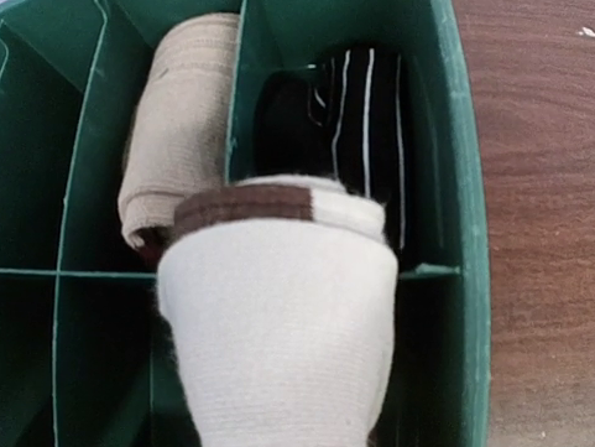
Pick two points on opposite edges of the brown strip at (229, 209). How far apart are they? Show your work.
Actual span ≈ 2.7 cm
Opposite edges: (175, 218), (310, 197)
Apparent span = √((310 − 175)² + (218 − 197)²) = 137 px
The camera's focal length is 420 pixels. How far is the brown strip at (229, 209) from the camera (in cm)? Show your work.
Depth = focal length × actual span ÷ apparent span = 420 × 2.7 ÷ 137 = 8.3 cm
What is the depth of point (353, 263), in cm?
7.7
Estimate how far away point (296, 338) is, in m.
0.068
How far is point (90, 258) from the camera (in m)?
0.136
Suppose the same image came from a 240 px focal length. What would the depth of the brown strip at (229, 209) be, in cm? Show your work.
Depth = focal length × actual span ÷ apparent span = 240 × 2.7 ÷ 137 = 4.7 cm
